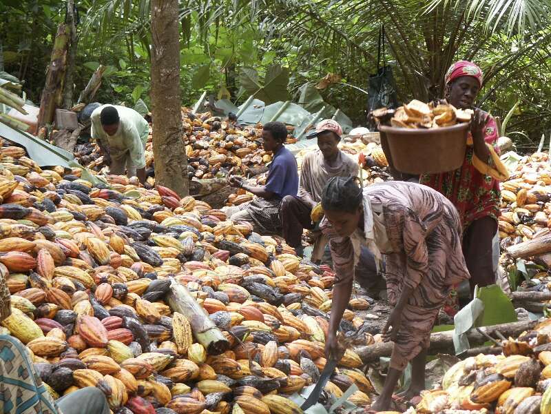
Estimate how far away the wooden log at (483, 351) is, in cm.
319.3
